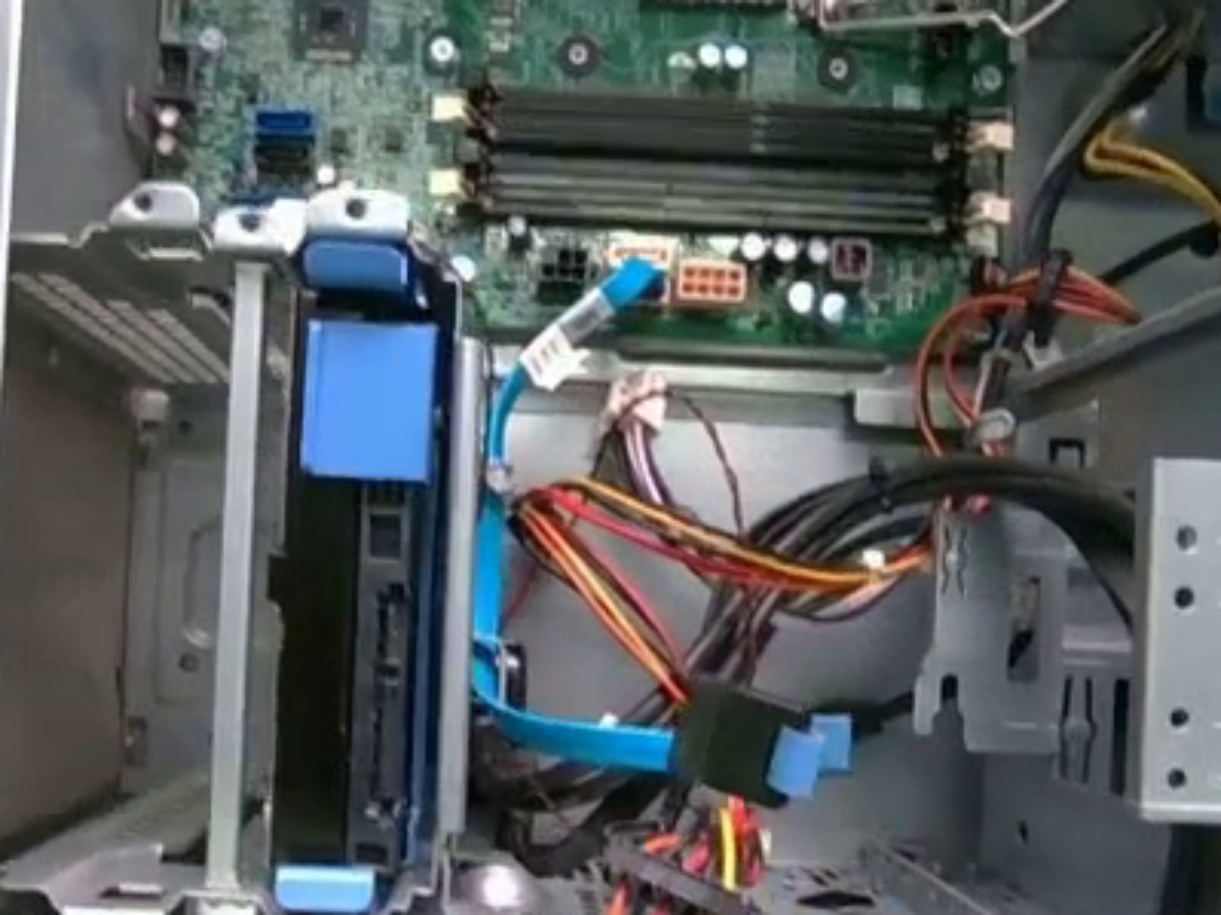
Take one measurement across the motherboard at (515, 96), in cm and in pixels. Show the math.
Physical size ≈ 24.5 cm
Opposite edges: (157, 91), (1008, 104)
Apparent size = sqrt((1008 - 157)^2 + (104 - 91)^2) = 851 px
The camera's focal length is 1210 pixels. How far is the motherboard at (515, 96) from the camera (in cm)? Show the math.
Distance = focal length * physical size / apparent size = 1210 * 24.5 / 851 = 34.8 cm
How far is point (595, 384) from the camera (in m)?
0.360
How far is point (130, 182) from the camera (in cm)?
33.6
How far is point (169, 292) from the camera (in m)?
0.245
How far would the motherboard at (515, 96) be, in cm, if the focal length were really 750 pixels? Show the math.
Distance = focal length * physical size / apparent size = 750 * 24.5 / 851 = 21.6 cm
